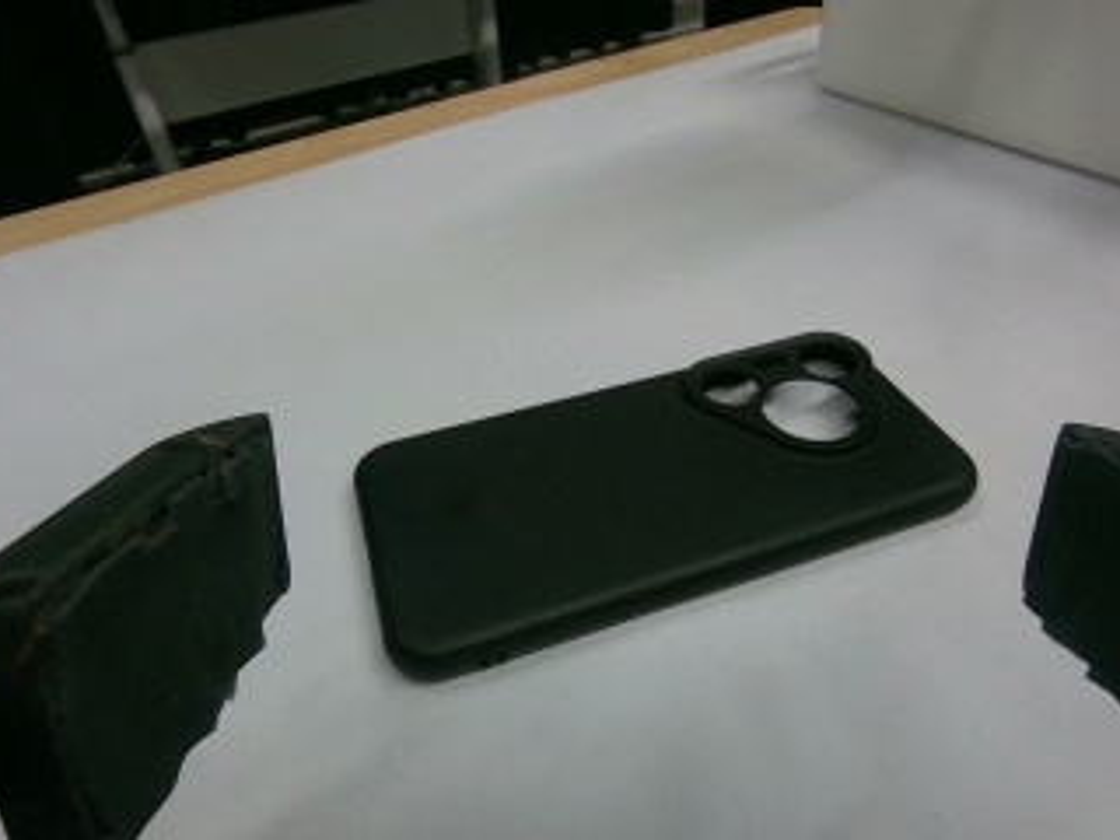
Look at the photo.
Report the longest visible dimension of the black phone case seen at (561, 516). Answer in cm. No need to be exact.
roughly 16 cm
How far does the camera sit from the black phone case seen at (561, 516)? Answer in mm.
roughly 195 mm
